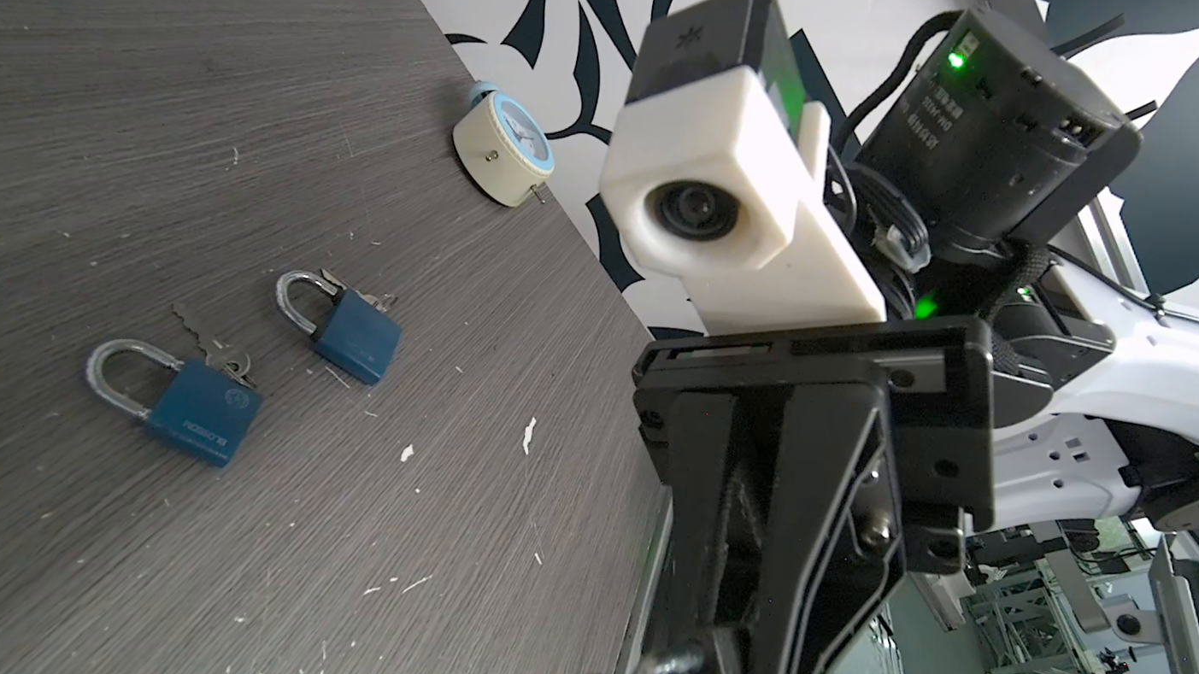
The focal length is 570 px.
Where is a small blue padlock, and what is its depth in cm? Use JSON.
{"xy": [202, 414], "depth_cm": 25.3}
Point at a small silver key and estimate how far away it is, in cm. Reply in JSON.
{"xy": [226, 357], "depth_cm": 28.4}
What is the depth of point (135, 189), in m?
0.28
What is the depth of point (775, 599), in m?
0.12
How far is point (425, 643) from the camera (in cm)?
30.7
